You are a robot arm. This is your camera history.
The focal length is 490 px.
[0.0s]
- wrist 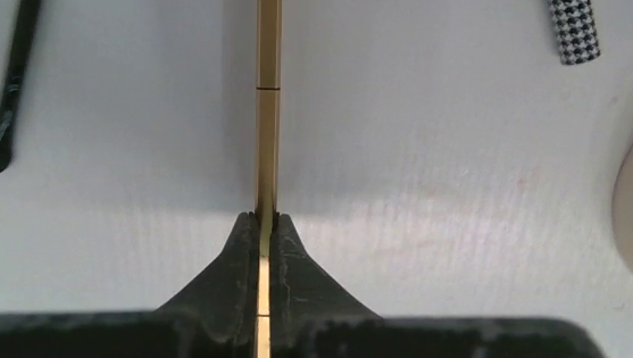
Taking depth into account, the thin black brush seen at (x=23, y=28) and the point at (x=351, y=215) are 114 millimeters apart.
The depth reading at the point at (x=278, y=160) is 152 millimeters.
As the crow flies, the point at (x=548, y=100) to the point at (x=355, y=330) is 135 millimeters.
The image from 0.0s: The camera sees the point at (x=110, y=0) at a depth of 133 millimeters.
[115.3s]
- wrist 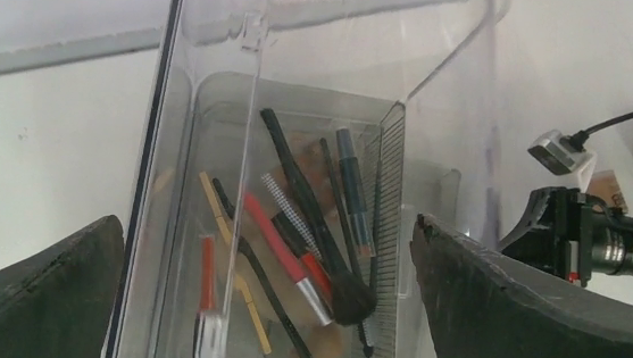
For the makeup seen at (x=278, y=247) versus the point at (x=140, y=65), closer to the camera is the makeup seen at (x=278, y=247).
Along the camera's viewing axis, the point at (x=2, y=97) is 482 millimeters out.
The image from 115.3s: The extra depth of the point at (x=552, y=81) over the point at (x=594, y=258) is 183 millimeters.
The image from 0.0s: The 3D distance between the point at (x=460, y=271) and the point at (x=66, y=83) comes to 140 millimeters.
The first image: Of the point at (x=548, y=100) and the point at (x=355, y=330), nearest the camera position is the point at (x=355, y=330).
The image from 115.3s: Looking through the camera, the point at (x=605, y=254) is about 462 millimeters away.
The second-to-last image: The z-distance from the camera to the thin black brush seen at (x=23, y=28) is 133 millimeters.
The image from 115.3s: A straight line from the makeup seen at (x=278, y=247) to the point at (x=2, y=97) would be 341 millimeters long.
